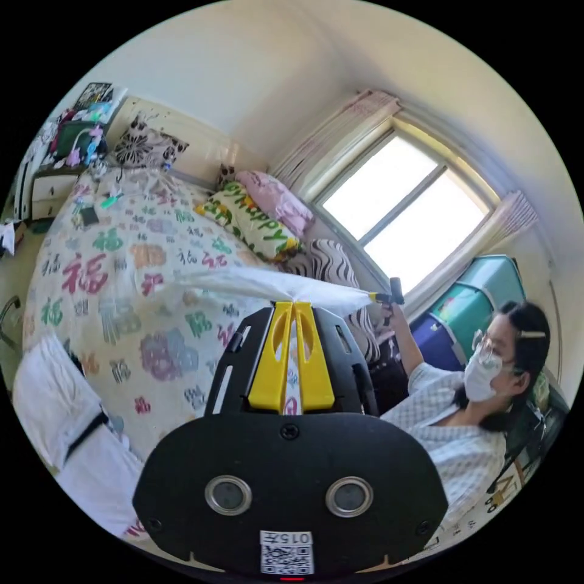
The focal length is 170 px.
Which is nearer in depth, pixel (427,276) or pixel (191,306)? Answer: Pixel (191,306)
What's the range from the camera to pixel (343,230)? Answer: About 188 cm
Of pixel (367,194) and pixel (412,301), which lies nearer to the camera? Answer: Pixel (412,301)
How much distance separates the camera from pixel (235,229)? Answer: About 142 cm
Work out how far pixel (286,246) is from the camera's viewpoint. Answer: About 150 cm
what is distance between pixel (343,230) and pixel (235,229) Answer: About 122 cm
